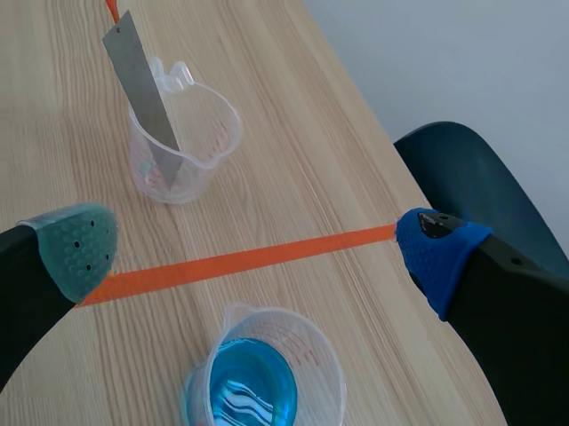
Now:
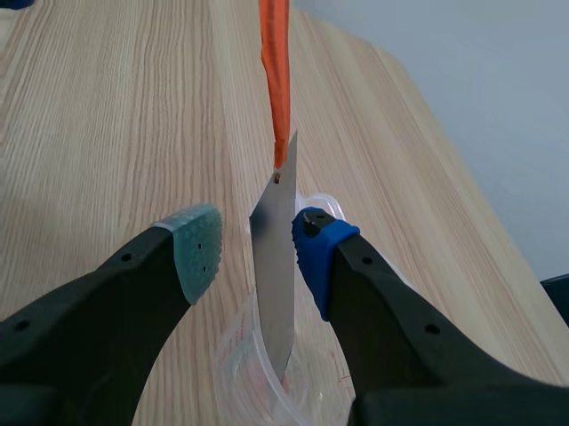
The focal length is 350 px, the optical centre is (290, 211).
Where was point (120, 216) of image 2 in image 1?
[58, 98]
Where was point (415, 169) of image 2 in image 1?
[289, 62]
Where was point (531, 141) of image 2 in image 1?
[412, 37]
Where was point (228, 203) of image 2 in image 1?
hidden
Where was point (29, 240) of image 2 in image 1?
[3, 110]
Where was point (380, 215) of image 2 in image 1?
[253, 94]
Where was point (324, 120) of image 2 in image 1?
[208, 29]
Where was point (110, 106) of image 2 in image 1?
[32, 28]
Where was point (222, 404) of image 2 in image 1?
[140, 188]
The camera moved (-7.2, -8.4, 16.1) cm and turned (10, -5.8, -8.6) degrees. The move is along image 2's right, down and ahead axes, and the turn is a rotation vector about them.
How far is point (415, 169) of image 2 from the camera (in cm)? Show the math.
Match in image 1: (289, 62)
Lens distortion: small
Corrected for the turn = (289, 62) rotated by (-10, 5.8, 8.6) degrees = (340, 133)
Shift in x = 340 - 415 = -75 px
Pixels from centre = 340 - 290 = 50 px
Depth = (focal length * move right - pixels from centre * move ahead) / shift = (350 * (-7.2) - 50 * 16.1) / (-75) = (-2520 - 805) / (-75) = -3325 / (-75) = 44.3 cm
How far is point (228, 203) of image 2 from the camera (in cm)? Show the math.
Match in image 1: hidden, so can't triangulate
Depth by eye: about 26.4 cm
